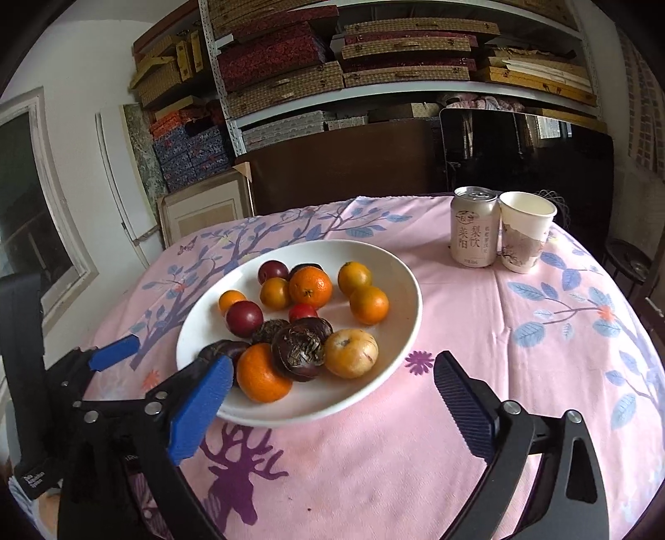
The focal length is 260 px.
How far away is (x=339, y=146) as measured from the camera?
960 millimetres

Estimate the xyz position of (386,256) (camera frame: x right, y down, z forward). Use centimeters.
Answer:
(5.9, -3.0, 28.4)

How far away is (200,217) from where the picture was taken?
3.844 ft

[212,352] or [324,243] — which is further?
[324,243]

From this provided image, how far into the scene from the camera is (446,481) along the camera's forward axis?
4.66 inches

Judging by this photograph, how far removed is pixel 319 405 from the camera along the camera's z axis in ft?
0.547

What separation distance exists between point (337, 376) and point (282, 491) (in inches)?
4.10

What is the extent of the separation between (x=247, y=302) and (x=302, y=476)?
0.174 meters

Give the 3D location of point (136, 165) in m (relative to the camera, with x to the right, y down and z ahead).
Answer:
(-1.137, -0.682, 1.027)

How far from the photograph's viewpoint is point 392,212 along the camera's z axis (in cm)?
44.4

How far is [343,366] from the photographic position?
0.589 feet

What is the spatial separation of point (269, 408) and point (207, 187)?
124.3 cm

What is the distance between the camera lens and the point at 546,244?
0.884 feet

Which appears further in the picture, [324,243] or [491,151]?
[491,151]

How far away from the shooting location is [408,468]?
135 millimetres

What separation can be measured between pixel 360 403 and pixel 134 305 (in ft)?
1.456

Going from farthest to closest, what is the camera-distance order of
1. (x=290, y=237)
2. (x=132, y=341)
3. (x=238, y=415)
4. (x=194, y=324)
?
(x=290, y=237), (x=194, y=324), (x=132, y=341), (x=238, y=415)

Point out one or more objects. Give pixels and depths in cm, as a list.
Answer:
- white plate [399,266]: 26.2 cm
- drink can [474,227]: 25.3 cm
- small tomato [302,310]: 23.9 cm
- paper cup [525,231]: 21.7 cm
- yellowish fruit [351,353]: 17.9 cm
